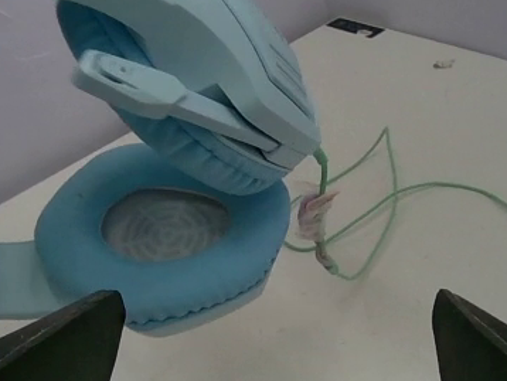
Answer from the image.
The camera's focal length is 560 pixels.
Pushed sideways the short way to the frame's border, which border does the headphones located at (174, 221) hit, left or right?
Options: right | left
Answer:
left
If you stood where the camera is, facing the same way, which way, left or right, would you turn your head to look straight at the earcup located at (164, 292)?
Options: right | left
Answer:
left
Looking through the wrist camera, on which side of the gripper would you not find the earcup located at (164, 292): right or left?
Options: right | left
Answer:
right
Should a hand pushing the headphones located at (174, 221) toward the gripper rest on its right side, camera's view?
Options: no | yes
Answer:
no
